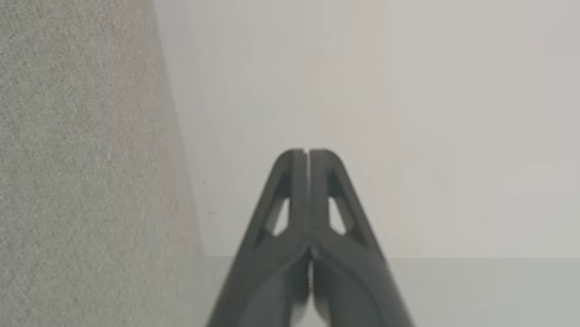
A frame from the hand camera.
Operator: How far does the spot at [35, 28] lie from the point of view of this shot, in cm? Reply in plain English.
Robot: Along the camera's viewing axis, the spot at [35, 28] is 23.0 cm out.
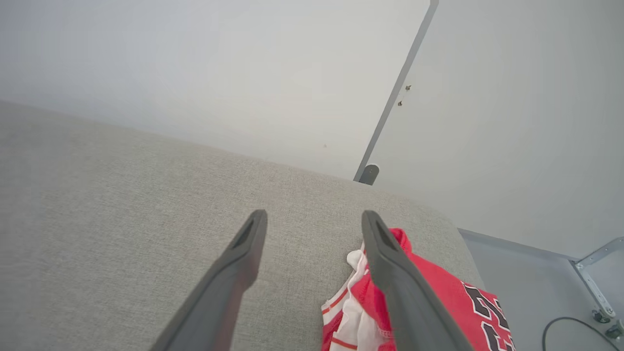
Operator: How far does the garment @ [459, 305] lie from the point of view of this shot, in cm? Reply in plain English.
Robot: Along the camera's viewing axis, the garment @ [459, 305] is 25.7 cm out.
